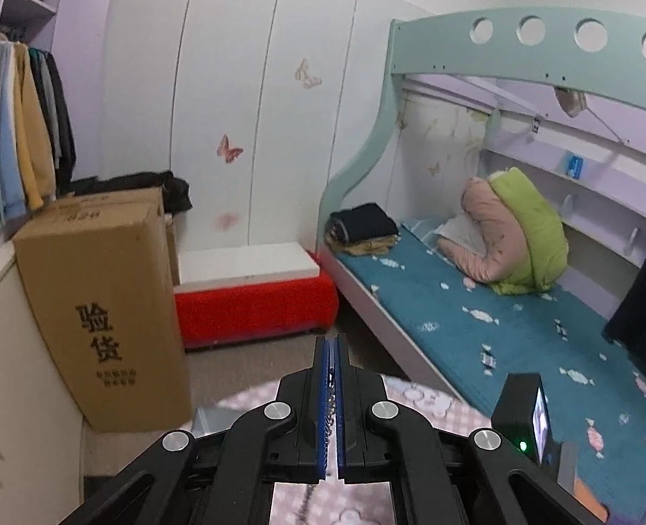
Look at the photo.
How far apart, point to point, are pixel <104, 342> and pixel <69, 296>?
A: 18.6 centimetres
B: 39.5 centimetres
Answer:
A
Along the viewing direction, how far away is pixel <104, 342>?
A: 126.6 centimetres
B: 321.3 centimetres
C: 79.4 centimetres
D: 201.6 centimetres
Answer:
C
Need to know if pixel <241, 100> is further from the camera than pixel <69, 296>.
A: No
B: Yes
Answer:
B
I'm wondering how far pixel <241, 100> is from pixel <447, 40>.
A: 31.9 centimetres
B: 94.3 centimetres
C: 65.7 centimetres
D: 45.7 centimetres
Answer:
B
